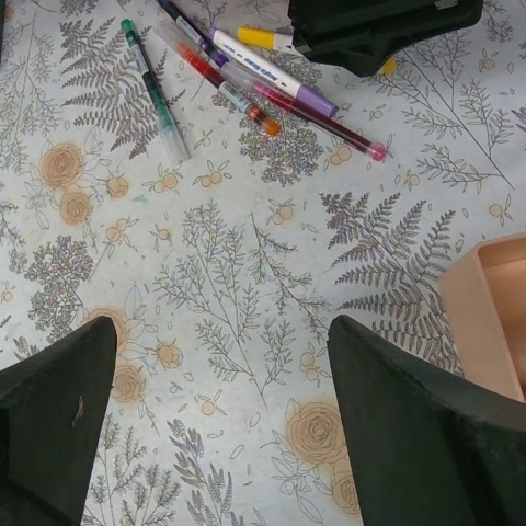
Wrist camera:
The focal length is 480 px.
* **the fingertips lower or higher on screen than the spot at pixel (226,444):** higher
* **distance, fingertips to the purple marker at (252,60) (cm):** 27.9
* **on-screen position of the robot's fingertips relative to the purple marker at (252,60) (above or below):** below
